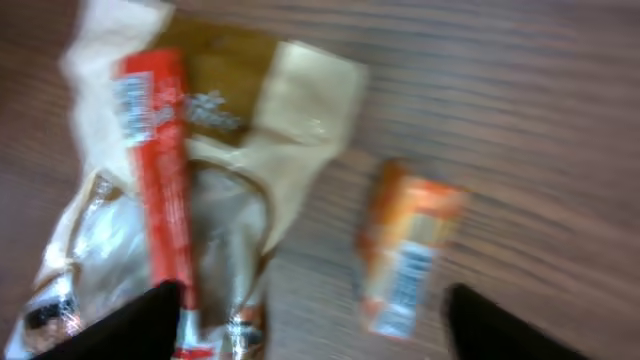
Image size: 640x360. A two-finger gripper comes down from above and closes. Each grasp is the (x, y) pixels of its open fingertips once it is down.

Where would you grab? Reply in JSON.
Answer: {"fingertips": [[348, 220], [440, 247]]}

